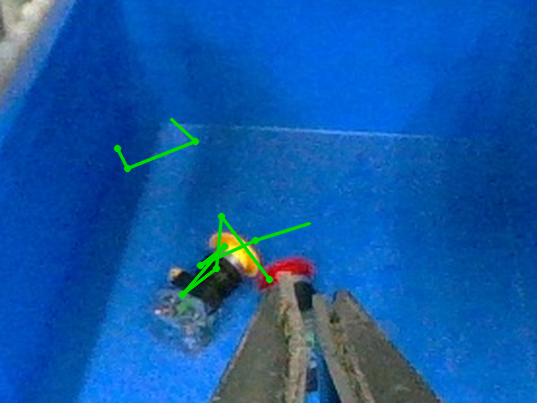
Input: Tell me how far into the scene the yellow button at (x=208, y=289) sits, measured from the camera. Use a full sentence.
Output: The yellow button at (x=208, y=289) appears at a camera distance of 51.0 cm.
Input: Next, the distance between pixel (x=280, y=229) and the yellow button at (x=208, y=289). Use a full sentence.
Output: The yellow button at (x=208, y=289) lies at a distance from pixel (x=280, y=229) of about 9.6 cm.
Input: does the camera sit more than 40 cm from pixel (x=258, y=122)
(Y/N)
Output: Y
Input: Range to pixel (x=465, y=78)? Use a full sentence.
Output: The distance from the camera to pixel (x=465, y=78) comes out to 61.4 cm.
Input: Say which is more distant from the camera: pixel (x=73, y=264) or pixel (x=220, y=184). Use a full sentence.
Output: Between pixel (x=73, y=264) and pixel (x=220, y=184), the more distant from the lens is pixel (x=220, y=184).
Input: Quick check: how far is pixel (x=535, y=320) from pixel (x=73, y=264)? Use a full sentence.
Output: Measured point to point, pixel (x=535, y=320) and pixel (x=73, y=264) are 30.8 cm apart.
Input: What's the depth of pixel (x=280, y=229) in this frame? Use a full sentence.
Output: In this image, the depth of pixel (x=280, y=229) is roughly 58.4 cm.
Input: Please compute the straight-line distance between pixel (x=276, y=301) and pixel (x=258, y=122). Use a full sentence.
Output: Taking depth into account, pixel (x=276, y=301) and pixel (x=258, y=122) are 57.6 cm apart.
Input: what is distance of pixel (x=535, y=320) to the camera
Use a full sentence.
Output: The distance from the camera to pixel (x=535, y=320) comes out to 49.7 cm.
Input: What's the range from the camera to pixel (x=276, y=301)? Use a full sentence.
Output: From the viewpoint of this photo, pixel (x=276, y=301) is 9.6 cm away.
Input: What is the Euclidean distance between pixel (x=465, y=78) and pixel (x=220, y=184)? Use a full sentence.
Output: From pixel (x=465, y=78) to pixel (x=220, y=184) it is 21.4 cm.
